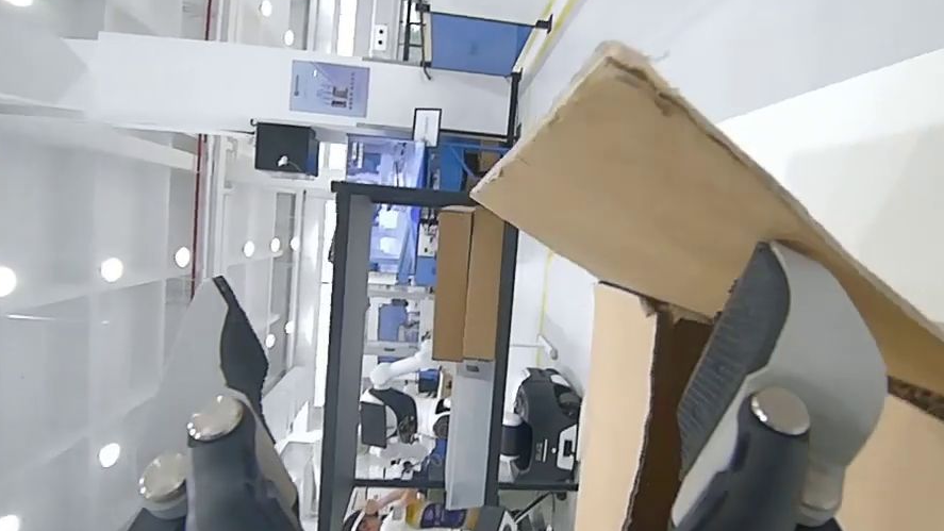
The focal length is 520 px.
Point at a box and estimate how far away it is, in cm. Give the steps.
Position in the image: (468, 232)
Endpoints: (437, 283), (499, 286)
Apparent size = √((499 - 437)² + (286 - 283)²) = 62 px
True size ≈ 12.1 cm
Depth = focal length × true size / apparent size = 520 × 12.1 / 62 = 101.5 cm
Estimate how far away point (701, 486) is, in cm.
7.2
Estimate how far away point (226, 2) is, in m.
4.586
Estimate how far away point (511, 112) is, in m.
3.856
